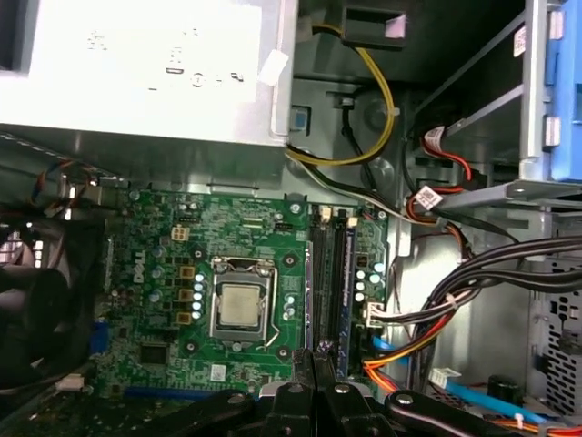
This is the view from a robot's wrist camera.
closest between the surface at (x=155, y=122) and the surface at (x=101, y=309) ... The surface at (x=155, y=122).
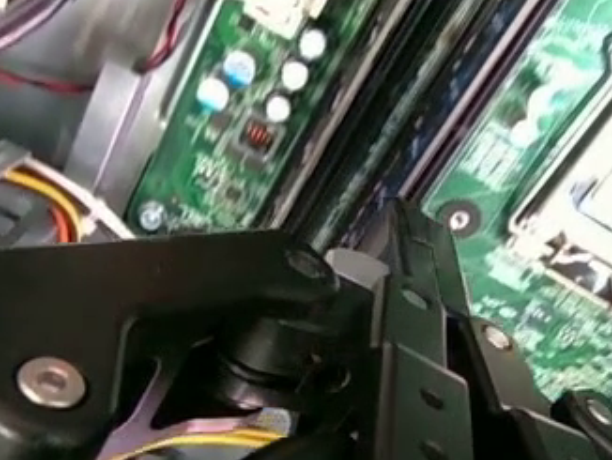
closest between the surface at (x=168, y=154) and the surface at (x=213, y=284) ... The surface at (x=213, y=284).
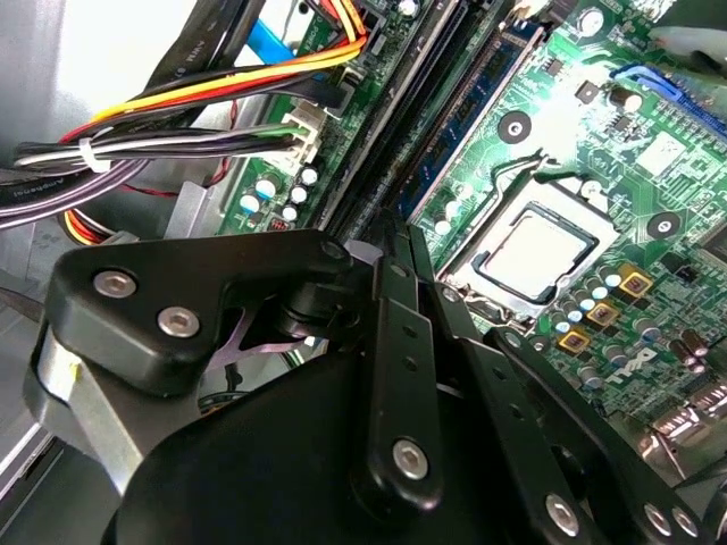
closest between the surface at (x=93, y=366) and the surface at (x=699, y=320) ... The surface at (x=93, y=366).
